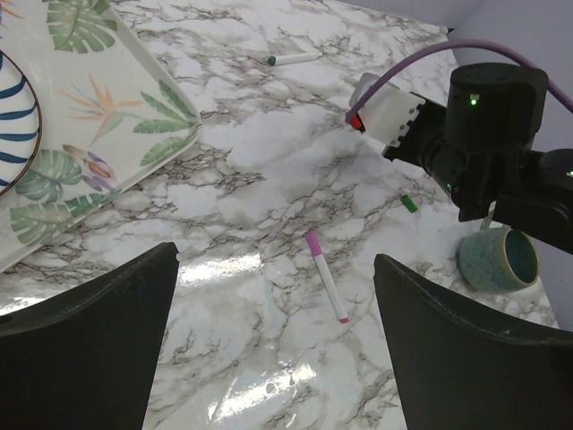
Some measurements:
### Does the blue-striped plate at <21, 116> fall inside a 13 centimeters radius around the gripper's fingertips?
no

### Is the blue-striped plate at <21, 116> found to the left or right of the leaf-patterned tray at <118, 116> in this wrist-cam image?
left

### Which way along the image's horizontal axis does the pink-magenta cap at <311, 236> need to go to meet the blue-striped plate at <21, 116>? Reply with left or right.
left

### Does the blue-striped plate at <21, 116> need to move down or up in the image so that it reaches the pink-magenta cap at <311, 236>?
down

